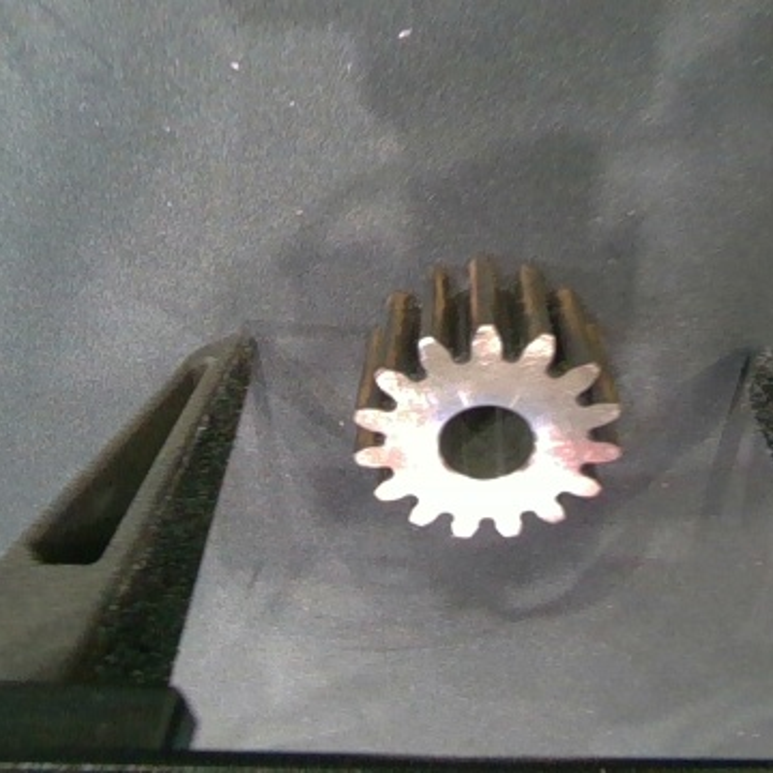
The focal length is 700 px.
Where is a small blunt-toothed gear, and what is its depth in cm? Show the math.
Pixel: (488, 398)
Edge pixels: (357, 397), (617, 397)
Apparent span = 617 - 357 = 260 px
True span ≈ 3.9 cm
Depth = focal length · true span / apparent span = 700 · 3.9 / 260 = 10.5 cm
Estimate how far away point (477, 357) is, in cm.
9.9
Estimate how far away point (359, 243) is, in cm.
11.5
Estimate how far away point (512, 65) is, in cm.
10.0
